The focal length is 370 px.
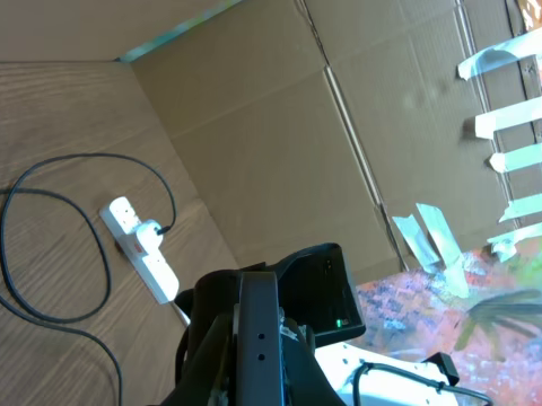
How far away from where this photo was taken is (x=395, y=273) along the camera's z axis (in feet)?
3.412

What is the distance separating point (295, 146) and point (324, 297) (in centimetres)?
72.3

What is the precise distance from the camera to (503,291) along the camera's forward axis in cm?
103.6

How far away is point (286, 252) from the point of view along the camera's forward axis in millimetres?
1049

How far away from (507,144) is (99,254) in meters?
0.923

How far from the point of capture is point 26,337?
0.409 metres

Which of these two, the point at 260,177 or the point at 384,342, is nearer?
the point at 260,177

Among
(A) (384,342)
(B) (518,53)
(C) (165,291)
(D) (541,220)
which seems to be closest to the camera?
(C) (165,291)

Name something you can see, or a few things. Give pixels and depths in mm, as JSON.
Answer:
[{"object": "cardboard wall", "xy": [272, 125], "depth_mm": 925}]

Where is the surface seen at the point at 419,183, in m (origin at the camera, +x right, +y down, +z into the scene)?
(0.377, -0.050, 0.943)

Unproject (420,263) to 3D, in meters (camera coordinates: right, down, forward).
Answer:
(0.412, 0.167, 1.021)

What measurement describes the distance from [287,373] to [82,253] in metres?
0.549

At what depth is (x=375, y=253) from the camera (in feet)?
3.354

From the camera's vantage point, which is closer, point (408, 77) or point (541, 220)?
point (408, 77)

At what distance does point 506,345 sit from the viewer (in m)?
1.101

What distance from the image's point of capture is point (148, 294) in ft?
2.113

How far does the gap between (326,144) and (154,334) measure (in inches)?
23.29

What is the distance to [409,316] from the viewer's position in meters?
1.097
